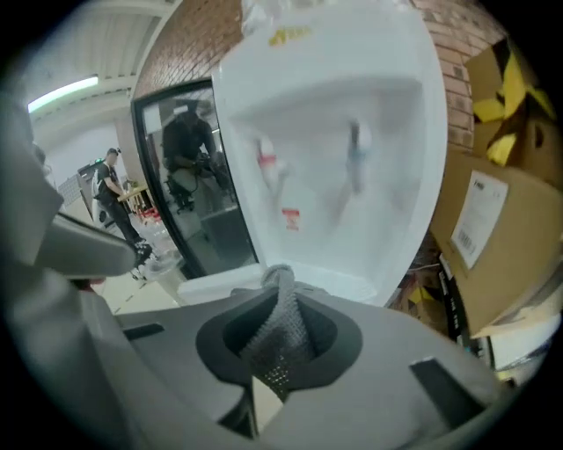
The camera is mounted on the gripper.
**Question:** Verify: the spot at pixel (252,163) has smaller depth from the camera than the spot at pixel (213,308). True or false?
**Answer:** False

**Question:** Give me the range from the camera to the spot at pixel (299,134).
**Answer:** 14.6 cm

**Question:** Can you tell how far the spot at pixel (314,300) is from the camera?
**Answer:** 7.7 cm

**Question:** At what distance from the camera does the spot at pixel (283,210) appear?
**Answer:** 22.6 cm

